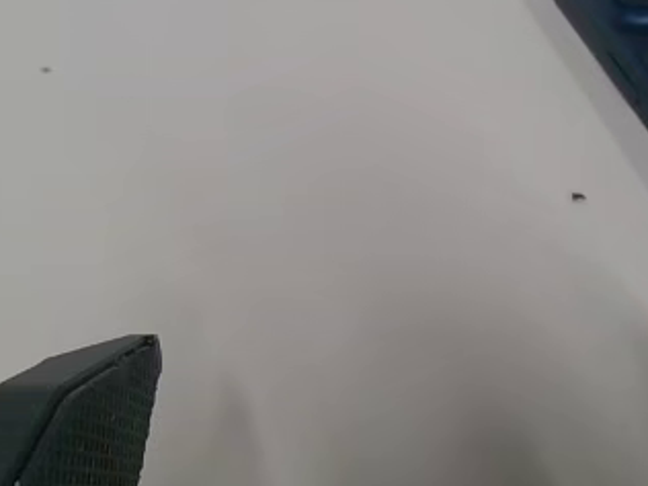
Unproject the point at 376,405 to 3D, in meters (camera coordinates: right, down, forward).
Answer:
(0.008, 0.026, 0.128)

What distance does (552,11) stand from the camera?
0.204 meters

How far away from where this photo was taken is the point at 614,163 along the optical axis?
16.3 cm

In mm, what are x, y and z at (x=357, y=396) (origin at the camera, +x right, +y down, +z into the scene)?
(5, 25, 129)

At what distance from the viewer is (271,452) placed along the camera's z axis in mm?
124

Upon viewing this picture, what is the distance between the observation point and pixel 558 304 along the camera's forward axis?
0.138 metres

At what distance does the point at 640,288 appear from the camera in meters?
0.139

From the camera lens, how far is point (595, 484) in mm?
114

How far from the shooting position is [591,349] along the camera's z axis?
0.131 meters

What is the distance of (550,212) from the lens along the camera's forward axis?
0.506 feet

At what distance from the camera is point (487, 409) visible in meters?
0.125

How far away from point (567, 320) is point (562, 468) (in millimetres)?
28

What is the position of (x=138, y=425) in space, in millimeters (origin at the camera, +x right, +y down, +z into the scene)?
(-22, 21, 94)
